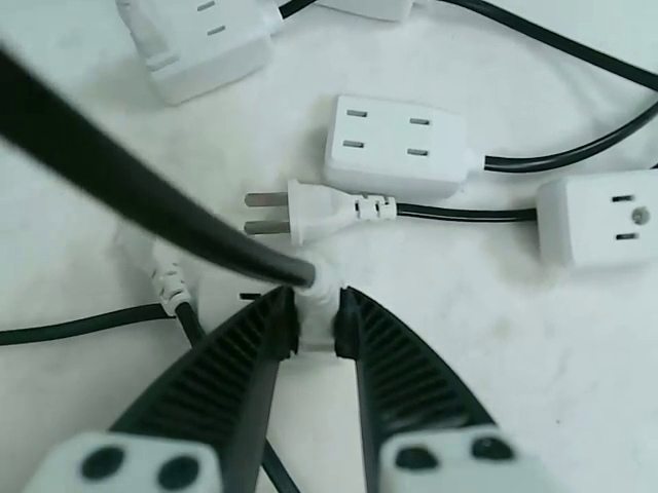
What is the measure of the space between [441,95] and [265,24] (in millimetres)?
76

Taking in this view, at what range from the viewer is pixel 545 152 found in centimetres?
17.5

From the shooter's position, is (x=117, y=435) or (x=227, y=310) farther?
(x=227, y=310)

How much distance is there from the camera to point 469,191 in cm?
17.4

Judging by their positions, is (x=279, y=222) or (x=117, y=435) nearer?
(x=117, y=435)

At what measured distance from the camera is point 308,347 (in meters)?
0.135

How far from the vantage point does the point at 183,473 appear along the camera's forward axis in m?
0.072

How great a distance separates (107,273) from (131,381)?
0.041 m

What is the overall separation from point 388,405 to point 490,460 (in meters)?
0.022

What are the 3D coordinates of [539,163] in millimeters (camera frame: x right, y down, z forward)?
(78, -28, 170)

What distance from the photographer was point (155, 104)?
191mm

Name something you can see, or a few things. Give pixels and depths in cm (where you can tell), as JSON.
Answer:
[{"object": "white outlet socket", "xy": [399, 147], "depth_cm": 16.6}, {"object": "loose two-prong plug", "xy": [314, 211], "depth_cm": 16.8}, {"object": "white plug", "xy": [314, 281]}]

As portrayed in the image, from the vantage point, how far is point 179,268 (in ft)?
0.562

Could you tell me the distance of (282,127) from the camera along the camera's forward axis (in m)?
0.185

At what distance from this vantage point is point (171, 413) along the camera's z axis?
0.283 ft

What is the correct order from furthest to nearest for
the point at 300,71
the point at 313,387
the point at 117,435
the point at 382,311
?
the point at 300,71 → the point at 313,387 → the point at 382,311 → the point at 117,435

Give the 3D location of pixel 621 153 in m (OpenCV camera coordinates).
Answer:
(0.111, -0.032, 0.175)

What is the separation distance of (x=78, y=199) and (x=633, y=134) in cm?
21.3
